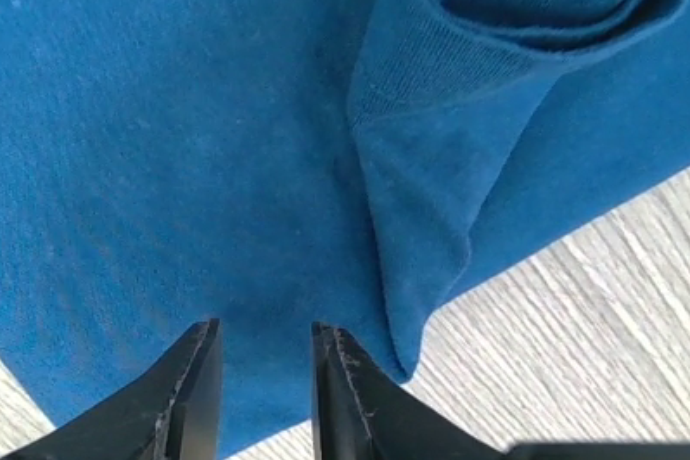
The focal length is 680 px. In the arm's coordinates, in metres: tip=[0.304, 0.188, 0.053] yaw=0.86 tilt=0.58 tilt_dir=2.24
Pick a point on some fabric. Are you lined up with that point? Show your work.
Fabric: at (272, 90)
Where the gripper would land: (259, 308)
Gap right in the image: about 0.002 m
Gap up in the image: about 0.053 m
Image right, in the arm's axes = (cos(yaw), sin(yaw)) = (cos(0.86), sin(0.86)) = (0.652, 0.758)
Image up, in the arm's axes = (-sin(yaw), cos(yaw)) = (-0.758, 0.652)
Move = gap right * image right + gap up * image up = 0.002 * (0.652, 0.758) + 0.053 * (-0.758, 0.652) = (-0.039, 0.036) m
New position = tip + move = (0.304, 0.188) + (-0.039, 0.036) = (0.265, 0.224) m
Length of the move = sqrt((-0.039)^2 + 0.036^2) = 0.053 m
Lined up (within 0.02 m)? 0.053 >= 0.02, so no
